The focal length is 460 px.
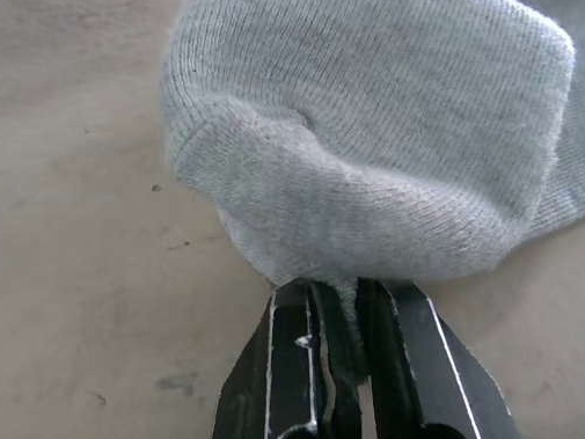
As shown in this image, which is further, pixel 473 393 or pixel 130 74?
pixel 130 74

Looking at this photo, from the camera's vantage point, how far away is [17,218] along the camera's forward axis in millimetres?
105

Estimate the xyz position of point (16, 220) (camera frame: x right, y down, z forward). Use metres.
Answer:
(-0.064, 0.000, 0.105)

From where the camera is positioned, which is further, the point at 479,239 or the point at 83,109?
the point at 83,109

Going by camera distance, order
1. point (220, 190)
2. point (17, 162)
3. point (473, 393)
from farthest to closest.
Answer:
point (17, 162) → point (220, 190) → point (473, 393)

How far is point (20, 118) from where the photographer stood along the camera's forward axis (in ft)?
0.40

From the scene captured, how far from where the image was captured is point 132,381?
8.8 cm

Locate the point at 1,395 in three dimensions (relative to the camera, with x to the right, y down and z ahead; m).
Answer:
(-0.056, 0.034, 0.085)

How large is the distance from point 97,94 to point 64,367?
74 mm

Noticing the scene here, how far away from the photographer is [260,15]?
8.8 cm

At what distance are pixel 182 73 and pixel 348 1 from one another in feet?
0.12

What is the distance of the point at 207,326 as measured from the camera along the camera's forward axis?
92mm

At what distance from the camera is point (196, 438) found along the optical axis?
0.08 m

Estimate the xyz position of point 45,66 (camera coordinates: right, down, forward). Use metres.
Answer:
(-0.070, -0.044, 0.130)

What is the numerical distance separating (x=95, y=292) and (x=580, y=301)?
0.10 m

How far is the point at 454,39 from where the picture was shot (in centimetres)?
9.7

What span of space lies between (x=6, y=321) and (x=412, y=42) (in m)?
0.10

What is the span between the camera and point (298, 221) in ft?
0.26

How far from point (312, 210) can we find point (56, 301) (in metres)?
0.06

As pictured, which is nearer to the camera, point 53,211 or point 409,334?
point 409,334

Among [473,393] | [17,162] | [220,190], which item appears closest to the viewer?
[473,393]

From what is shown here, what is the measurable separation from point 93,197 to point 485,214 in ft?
0.29

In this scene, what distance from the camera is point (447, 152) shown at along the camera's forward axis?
0.09 metres
